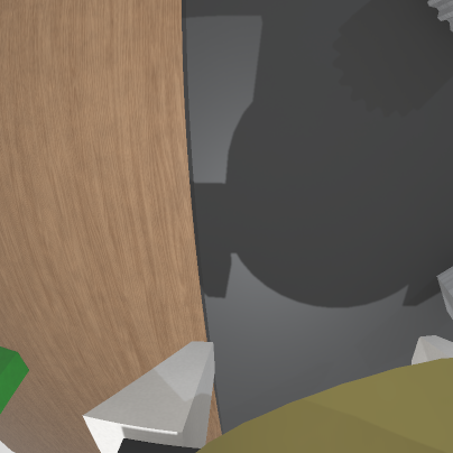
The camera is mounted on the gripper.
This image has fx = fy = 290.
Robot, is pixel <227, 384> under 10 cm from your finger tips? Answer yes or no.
Yes
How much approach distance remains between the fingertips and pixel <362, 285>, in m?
Approx. 0.021 m
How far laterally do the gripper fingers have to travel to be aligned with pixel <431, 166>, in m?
Right: 0.036 m
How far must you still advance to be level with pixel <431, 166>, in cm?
Approx. 1.1 cm
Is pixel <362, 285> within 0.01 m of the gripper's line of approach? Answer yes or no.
No
